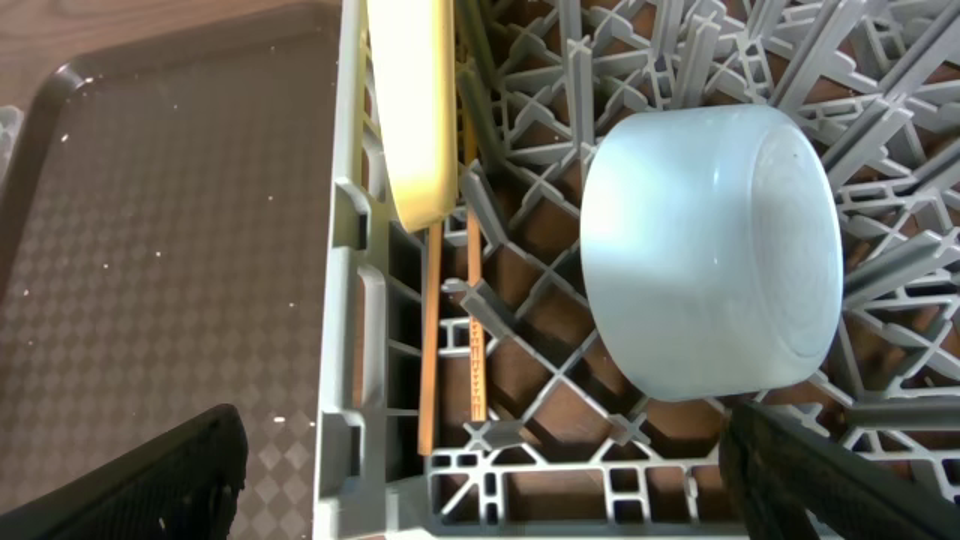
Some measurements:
Operator: fingertips to the cup, forward component along the gripper's axis only? Reply in plain English.
Robot: Approx. 5.9 cm.
Operator: For alignment with the cup, how much vertical motion in the tool frame does the gripper need? Reply in plain English.
Robot: Looks like 1.6 cm up.
Operator: Is the cup leftward or rightward of the gripper? Reply in plain English.
Robot: Looks like right.
